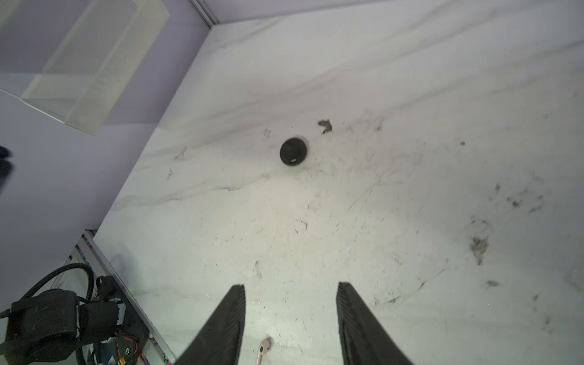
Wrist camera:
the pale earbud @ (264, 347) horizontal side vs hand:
left
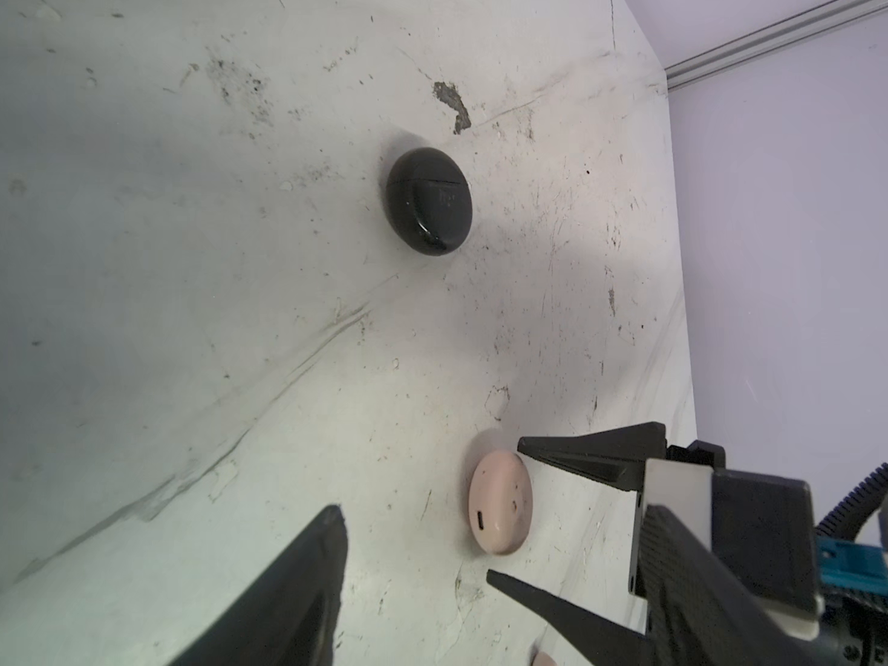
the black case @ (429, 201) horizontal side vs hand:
left
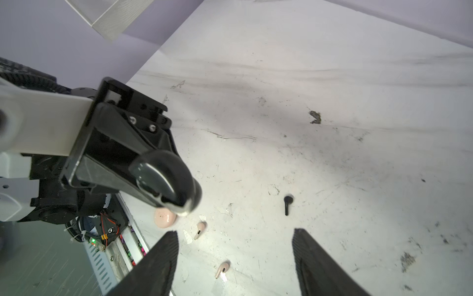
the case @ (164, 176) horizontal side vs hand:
left
